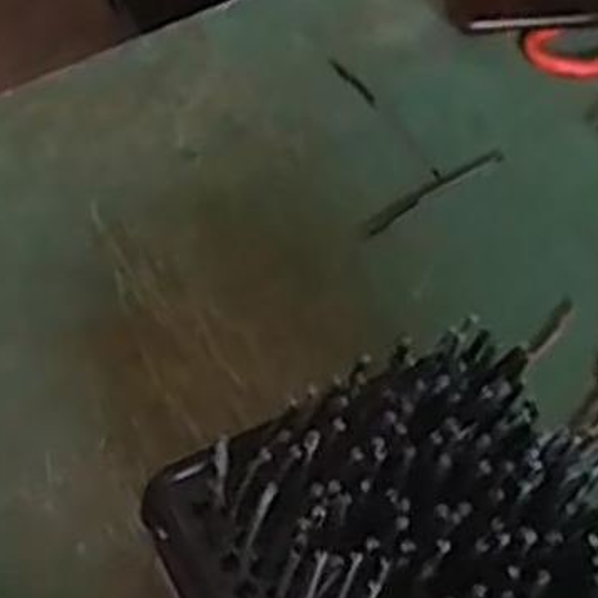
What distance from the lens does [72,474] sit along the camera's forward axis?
1.637ft

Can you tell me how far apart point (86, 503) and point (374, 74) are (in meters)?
0.32

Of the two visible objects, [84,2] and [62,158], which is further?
[84,2]

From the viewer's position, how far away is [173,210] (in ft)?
1.99

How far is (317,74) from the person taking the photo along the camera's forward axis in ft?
2.17

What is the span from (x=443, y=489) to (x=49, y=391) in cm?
22.9

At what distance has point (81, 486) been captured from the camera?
19.50 inches

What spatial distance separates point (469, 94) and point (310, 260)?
156 millimetres

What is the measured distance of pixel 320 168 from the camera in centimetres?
62.0

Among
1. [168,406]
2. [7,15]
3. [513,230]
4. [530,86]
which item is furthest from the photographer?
[7,15]

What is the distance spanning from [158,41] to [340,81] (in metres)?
0.11

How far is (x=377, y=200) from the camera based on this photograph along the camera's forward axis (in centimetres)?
60.6

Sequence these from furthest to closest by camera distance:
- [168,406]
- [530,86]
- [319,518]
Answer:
1. [530,86]
2. [168,406]
3. [319,518]

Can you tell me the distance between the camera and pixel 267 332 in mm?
551

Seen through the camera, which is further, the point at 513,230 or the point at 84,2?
the point at 84,2

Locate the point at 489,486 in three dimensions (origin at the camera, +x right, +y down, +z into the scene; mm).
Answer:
(63, 62, 374)

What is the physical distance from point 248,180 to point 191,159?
0.122ft

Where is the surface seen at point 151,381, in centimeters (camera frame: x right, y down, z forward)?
(-7.1, 3.9, 53.2)

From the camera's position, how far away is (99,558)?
0.48m

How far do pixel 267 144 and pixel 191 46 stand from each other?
0.275 ft

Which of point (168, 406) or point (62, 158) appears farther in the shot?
point (62, 158)

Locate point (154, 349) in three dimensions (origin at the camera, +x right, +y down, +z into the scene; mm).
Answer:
(-71, 25, 541)

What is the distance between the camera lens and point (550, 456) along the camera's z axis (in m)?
0.38
